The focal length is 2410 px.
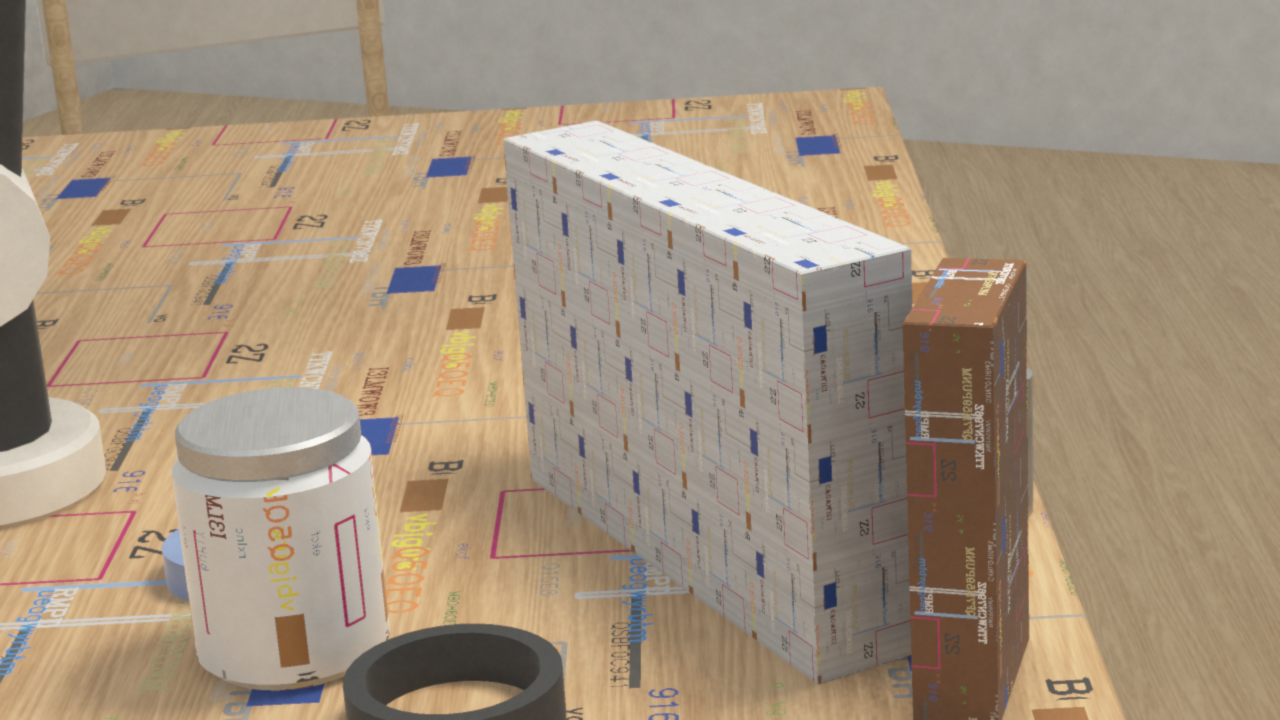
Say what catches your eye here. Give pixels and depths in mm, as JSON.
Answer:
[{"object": "box", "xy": [719, 387], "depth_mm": 1080}, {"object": "jar", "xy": [279, 537], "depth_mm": 1054}]

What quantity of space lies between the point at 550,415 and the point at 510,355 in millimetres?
240

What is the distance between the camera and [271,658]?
3.521ft

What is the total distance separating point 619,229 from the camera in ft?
3.730

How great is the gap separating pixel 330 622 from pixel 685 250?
229mm

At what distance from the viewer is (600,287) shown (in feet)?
3.837

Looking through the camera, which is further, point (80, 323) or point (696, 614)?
point (80, 323)

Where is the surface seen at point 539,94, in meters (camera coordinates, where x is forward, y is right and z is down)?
(5.269, -0.219, -0.579)

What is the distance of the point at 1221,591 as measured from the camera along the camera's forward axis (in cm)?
285.4

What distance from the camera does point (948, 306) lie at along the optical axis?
0.974 meters

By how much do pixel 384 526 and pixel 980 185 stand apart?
3411 millimetres

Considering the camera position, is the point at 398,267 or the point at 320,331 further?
the point at 398,267

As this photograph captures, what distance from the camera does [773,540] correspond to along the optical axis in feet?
3.495

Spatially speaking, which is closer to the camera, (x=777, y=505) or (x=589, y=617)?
(x=777, y=505)

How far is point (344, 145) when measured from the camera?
2019mm

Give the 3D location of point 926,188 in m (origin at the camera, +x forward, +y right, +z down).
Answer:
(4.553, 0.540, -0.323)

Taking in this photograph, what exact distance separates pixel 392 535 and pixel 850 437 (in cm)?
30.9

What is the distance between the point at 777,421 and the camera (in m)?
1.039
